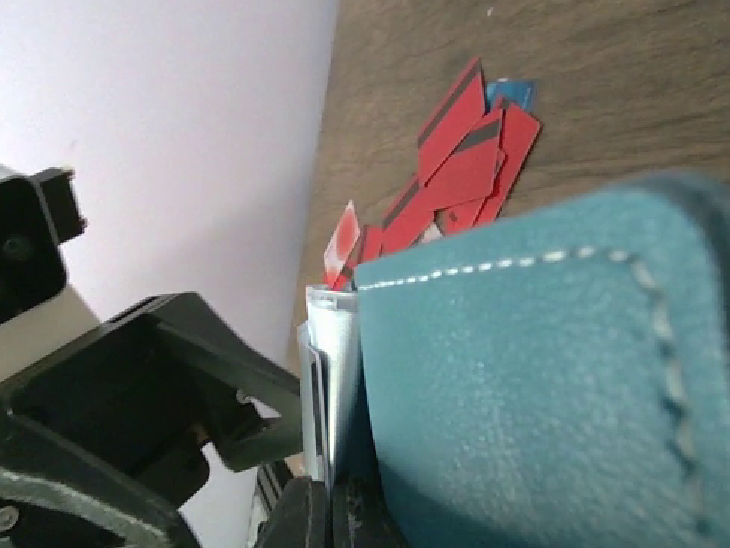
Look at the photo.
Give me the range from the camera to point (x=524, y=42). Use inches. No need to be exact. Use a full sentence. Answer: The camera's distance to point (x=524, y=42) comes out to 14 inches.
Looking at this photo, what's the depth of point (x=261, y=320) (inches)? No need to be exact. Use a full sentence. Answer: The picture puts point (x=261, y=320) at a depth of 31 inches.
What's the range from the camera to point (x=450, y=509) (inches)? No need to be exact. Use a full sentence. Answer: Along the camera's viewing axis, point (x=450, y=509) is 3 inches out.
Is point (x=532, y=170) at less than 6.1 inches from the camera? Return a boolean. Answer: false
Point (x=524, y=42) is how far from point (x=532, y=170) (inches)? No need to be exact. Use a full sentence. Answer: The vector from point (x=532, y=170) to point (x=524, y=42) has a length of 3 inches.
